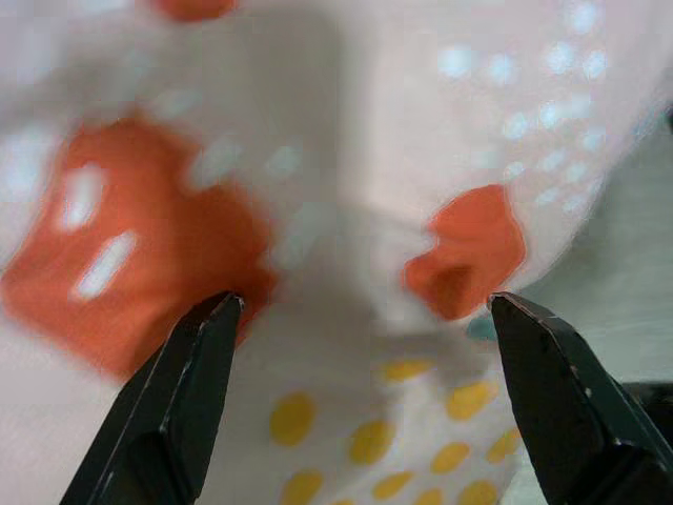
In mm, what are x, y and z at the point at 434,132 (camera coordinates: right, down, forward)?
(26, -33, 120)

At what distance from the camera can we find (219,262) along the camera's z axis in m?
0.10

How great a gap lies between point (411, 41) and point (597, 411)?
8.9cm

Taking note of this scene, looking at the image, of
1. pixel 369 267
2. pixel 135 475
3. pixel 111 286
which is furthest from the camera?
pixel 369 267

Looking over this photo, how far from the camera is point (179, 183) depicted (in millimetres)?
88

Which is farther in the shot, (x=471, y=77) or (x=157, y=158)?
(x=471, y=77)

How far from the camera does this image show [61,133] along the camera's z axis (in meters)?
0.08

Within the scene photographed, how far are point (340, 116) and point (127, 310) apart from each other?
0.213ft

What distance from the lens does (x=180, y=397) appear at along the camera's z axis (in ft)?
0.23

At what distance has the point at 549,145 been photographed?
0.485 feet

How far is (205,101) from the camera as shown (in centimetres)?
8.5

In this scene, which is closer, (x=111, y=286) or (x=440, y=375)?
(x=111, y=286)

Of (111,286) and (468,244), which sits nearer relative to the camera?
(111,286)

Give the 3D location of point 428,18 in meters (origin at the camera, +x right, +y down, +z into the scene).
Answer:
(0.021, -0.057, 0.104)

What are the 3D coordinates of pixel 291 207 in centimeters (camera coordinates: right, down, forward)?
(-1.2, -1.0, 10.4)

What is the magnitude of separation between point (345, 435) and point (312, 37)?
0.371ft

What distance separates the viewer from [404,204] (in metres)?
0.12

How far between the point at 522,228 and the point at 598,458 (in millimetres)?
97

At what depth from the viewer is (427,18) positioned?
10.4 centimetres

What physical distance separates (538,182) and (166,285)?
12.7cm

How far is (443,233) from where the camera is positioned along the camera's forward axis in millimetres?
132

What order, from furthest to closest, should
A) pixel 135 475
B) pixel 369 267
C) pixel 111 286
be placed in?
1. pixel 369 267
2. pixel 111 286
3. pixel 135 475

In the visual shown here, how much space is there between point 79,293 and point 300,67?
6.6 cm
